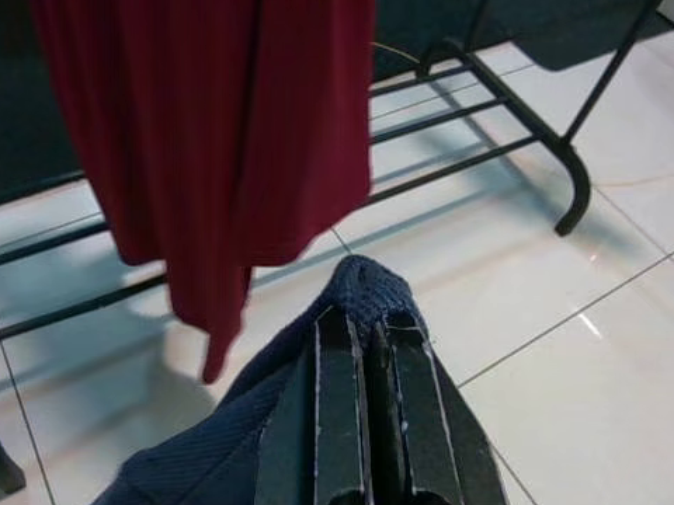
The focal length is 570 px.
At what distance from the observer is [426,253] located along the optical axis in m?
1.005

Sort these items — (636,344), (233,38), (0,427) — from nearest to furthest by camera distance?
(233,38) < (0,427) < (636,344)

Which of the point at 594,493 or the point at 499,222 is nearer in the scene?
the point at 594,493

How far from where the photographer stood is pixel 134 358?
822 mm

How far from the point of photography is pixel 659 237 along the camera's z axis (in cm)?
112.7

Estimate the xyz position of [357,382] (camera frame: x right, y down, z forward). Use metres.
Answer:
(0.003, 0.019, 0.082)

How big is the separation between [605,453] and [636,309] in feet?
0.948

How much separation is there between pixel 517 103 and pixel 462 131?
15.1 centimetres

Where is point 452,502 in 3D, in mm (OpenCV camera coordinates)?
(13, 28, 64)

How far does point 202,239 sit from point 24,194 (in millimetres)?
512

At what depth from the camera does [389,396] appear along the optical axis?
0.079 m

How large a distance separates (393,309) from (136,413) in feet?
2.522

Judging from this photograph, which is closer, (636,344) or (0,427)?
(0,427)

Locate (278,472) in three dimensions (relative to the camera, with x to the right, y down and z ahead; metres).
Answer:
(-0.007, 0.027, 0.070)

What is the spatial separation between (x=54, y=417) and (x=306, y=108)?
63.7 cm

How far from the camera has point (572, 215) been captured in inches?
41.31

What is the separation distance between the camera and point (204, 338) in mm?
853

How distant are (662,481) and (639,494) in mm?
46

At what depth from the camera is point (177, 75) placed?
34.0 cm

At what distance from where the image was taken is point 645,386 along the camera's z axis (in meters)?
0.929

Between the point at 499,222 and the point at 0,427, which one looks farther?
the point at 499,222

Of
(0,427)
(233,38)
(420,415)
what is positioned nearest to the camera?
(420,415)

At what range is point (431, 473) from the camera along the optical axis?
0.067m
